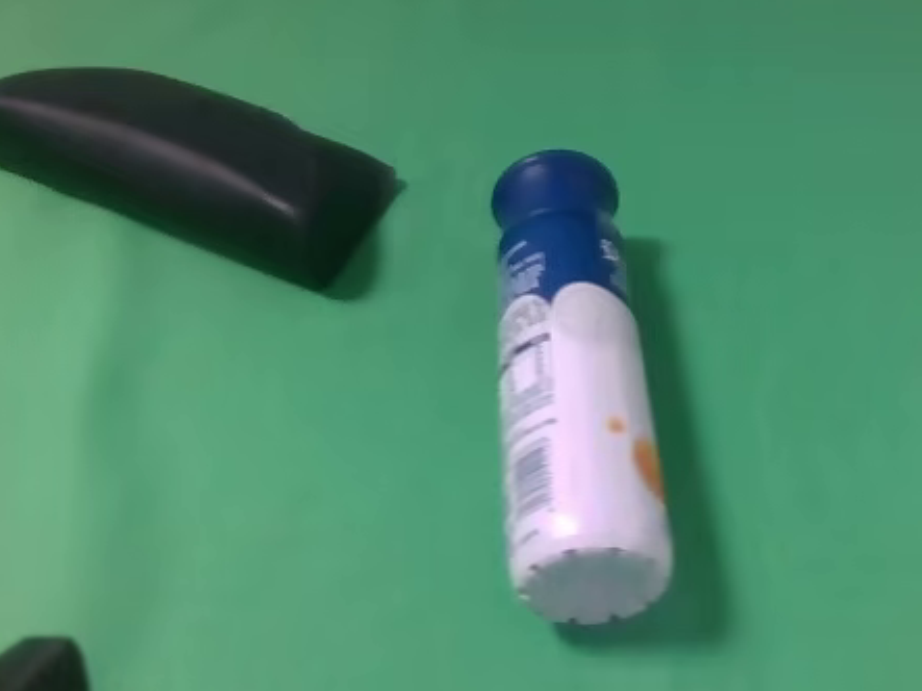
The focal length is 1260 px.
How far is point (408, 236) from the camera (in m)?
0.537
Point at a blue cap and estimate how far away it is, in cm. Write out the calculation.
Location: (552, 180)
Edge pixels: (494, 193), (612, 179)
Apparent size = √((612 - 494)² + (193 - 179)²) = 119 px
True size ≈ 4.5 cm
Distance from the camera = focal length · true size / apparent size = 1260 · 4.5 / 119 = 47.6 cm
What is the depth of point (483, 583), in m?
0.423
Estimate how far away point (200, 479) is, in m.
0.454
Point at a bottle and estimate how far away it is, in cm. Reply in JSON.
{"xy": [590, 533], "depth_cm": 37.6}
